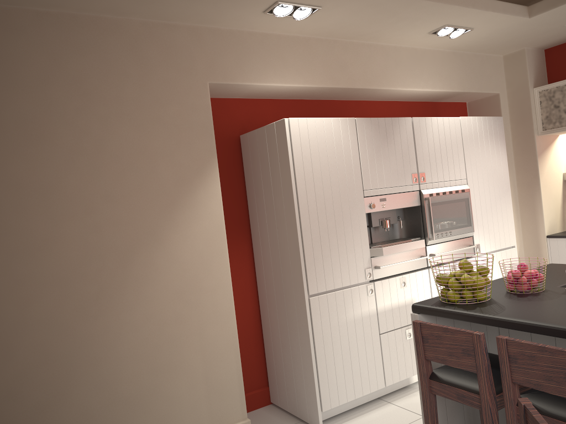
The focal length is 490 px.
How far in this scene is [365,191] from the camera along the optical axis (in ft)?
12.6

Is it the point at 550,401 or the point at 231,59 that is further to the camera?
the point at 231,59

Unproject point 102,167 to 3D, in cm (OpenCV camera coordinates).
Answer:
(-114, -26, 310)

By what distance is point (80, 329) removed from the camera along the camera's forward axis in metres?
2.99

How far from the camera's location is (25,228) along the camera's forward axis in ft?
9.37

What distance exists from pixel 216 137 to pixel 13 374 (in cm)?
219

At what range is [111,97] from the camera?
10.3ft

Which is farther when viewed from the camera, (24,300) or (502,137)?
(502,137)

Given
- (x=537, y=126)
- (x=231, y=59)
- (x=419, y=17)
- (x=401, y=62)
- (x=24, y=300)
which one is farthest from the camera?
(x=537, y=126)

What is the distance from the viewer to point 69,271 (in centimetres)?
297

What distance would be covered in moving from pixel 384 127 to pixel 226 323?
1986 millimetres

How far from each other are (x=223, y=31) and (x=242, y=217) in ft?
4.79

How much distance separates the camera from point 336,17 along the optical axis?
3.66 m

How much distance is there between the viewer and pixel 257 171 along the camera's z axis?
153 inches

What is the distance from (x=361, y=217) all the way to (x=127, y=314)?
1846mm

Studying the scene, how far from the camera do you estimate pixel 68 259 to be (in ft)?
9.75

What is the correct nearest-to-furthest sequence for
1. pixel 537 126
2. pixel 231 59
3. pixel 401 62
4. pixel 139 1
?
pixel 139 1 < pixel 231 59 < pixel 401 62 < pixel 537 126

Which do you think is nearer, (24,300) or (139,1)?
(24,300)

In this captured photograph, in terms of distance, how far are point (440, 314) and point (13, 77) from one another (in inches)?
108

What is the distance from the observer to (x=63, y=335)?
294cm

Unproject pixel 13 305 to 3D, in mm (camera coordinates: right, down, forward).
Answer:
(-1542, 550, 2805)

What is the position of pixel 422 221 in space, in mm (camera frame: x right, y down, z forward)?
(1183, 102, 4170)

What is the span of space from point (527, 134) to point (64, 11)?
14.9ft
